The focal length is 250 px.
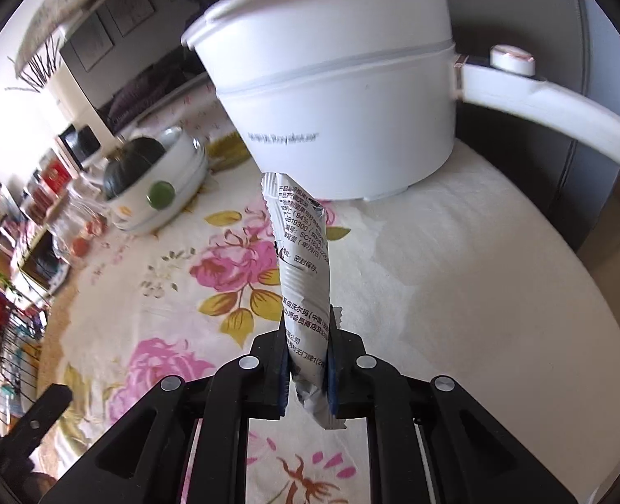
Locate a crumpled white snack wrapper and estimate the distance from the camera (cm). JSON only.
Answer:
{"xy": [303, 267], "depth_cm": 8.7}

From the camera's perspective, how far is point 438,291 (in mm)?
156

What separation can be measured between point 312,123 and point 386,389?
166 mm

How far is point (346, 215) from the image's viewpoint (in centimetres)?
22.3

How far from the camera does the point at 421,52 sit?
126 millimetres

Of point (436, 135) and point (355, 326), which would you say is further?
point (436, 135)

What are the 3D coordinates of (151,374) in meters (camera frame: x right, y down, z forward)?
(-0.148, 0.114, 0.182)

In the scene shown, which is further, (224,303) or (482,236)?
(224,303)

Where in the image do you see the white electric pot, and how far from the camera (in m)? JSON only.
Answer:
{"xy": [334, 90], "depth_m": 0.140}

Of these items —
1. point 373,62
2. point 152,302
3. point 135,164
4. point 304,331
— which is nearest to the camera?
point 304,331

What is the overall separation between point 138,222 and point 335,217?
26.9 cm

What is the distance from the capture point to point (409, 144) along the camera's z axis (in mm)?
184

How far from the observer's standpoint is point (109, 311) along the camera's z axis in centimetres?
25.8

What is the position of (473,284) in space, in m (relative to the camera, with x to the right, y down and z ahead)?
(0.114, 0.022, 0.149)

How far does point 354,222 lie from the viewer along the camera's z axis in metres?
0.215

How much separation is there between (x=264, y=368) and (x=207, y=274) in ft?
0.583

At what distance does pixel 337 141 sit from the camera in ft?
0.571

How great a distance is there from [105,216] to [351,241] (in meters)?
0.490

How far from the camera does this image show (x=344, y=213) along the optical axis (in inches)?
8.86
